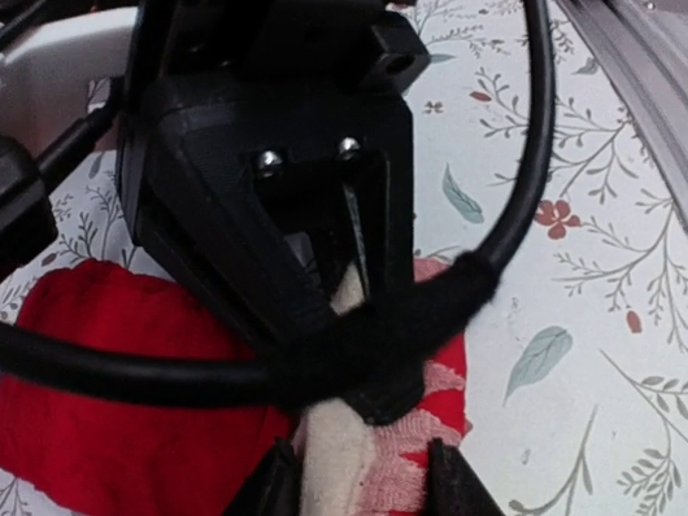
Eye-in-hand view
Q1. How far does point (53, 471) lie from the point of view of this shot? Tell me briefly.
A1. Depth: 4.4 inches.

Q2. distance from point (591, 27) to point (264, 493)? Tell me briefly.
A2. That's roughly 12.0 inches.

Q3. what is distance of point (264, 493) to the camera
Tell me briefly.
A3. 2.9 inches.

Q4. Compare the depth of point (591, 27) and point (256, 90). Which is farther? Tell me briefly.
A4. I think point (591, 27).

